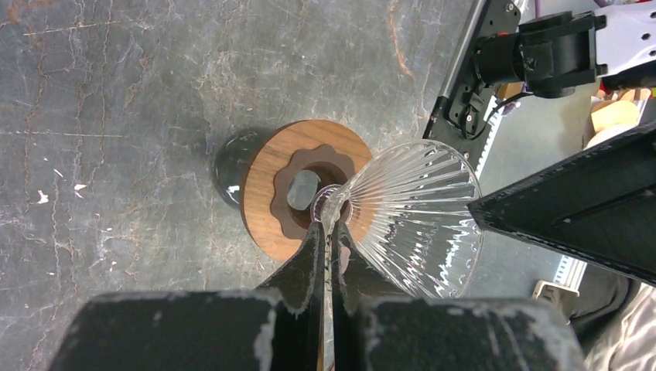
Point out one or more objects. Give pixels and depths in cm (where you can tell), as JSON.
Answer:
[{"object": "dripper", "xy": [413, 217], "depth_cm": 19.8}, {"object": "table", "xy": [117, 116], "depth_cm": 27.8}, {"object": "wooden ring", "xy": [266, 194]}]

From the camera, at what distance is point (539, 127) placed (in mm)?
573

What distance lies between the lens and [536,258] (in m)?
0.635

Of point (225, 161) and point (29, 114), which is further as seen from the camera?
point (225, 161)

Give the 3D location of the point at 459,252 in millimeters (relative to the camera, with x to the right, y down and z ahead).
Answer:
(70, 37, 186)

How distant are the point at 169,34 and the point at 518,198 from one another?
11.66 inches

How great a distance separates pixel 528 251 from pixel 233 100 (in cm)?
58.3

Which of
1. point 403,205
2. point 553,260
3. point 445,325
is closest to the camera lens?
point 445,325

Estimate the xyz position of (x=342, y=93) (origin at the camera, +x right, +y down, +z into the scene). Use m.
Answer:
(0.010, -0.105, 0.378)

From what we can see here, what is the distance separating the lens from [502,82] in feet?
1.472

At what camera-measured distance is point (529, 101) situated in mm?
546

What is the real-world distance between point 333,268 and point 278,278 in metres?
0.016

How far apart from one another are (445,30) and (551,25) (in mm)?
122

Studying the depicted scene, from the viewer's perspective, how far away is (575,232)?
144 millimetres

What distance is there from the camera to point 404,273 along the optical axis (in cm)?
19.7

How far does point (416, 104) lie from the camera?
434 mm

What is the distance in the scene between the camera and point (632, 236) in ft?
0.434

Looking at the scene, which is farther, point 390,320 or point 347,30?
point 347,30
